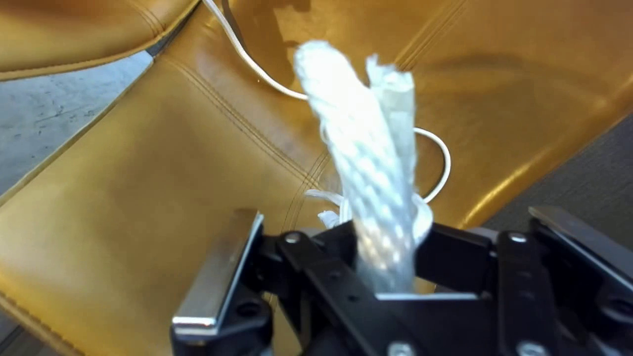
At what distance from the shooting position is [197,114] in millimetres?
351

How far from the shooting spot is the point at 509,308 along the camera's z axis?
8.1cm

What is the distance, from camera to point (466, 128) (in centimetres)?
42.8

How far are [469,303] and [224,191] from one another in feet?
0.870

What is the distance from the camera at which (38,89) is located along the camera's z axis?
54.2 cm

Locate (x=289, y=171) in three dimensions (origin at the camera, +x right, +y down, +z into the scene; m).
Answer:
(-0.031, -0.009, 0.421)

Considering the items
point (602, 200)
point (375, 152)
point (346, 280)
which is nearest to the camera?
point (346, 280)

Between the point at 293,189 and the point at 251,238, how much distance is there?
11.35 inches

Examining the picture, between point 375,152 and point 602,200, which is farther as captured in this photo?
point 602,200

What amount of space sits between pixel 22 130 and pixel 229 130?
1.131 feet

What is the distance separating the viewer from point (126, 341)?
20.1 cm

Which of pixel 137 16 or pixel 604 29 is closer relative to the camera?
pixel 137 16

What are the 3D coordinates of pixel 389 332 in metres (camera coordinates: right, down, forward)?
(0.015, 0.032, 0.075)

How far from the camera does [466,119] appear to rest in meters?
0.424

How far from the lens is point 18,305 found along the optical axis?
0.176 m

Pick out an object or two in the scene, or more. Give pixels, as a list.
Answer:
- thin white cord (446, 160)
- white rope coil (365, 168)

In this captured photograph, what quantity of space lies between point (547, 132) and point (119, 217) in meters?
0.449

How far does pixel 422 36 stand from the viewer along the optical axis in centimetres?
39.3
